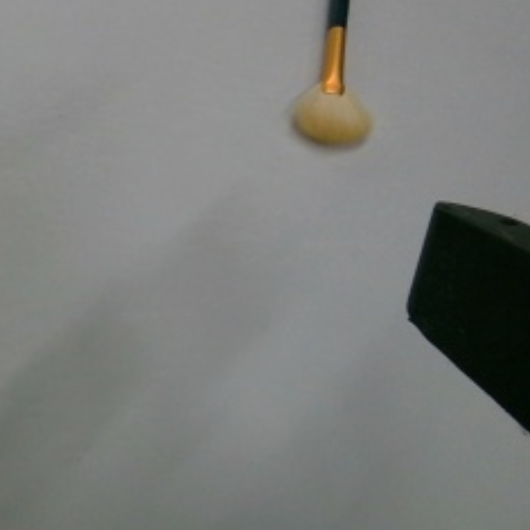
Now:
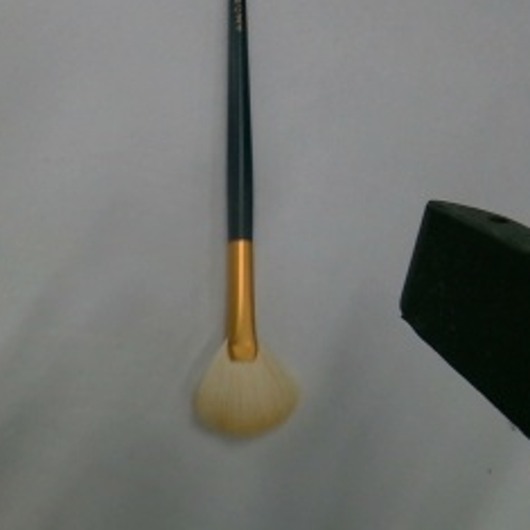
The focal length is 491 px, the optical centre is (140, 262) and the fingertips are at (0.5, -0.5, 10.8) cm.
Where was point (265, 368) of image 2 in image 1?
[349, 103]
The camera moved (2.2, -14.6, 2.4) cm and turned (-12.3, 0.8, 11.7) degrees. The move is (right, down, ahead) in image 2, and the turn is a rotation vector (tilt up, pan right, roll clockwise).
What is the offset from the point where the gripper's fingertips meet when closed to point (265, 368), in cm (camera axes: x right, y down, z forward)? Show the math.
Match in image 1: (349, 103)
Lens distortion: small
Without the rotation = (349, 103) rotated by (12.3, -0.8, -11.7) degrees = (312, -67)
Disparity in y = -67 - 368 = -435 px
Pixels from centre = -67 - 262 = -329 px
Depth = (focal length * move down - pixels from centre * move ahead) / disparity = (491 * (-14.6) - (-329) * 2.4) / (-435) = (-7168.6 - (-789.6)) / (-435) = -6379 / (-435) = 14.7 cm
Right of the camera = (x - centre x) * depth / focal length = (265 - 140) * 14.7 / 491 = 3.7 cm
Down from the camera = (y - centre y) * depth / focal length = (368 - 262) * 14.7 / 491 = 3.2 cm
From the fingertips = (right, down, depth) - fingertips = (3.7, 3.2, 14.7) - (0.5, -0.5, 10.8) = (3.2, 3.7, 3.9) cm
If I closed now, would that point be between the fingertips? no
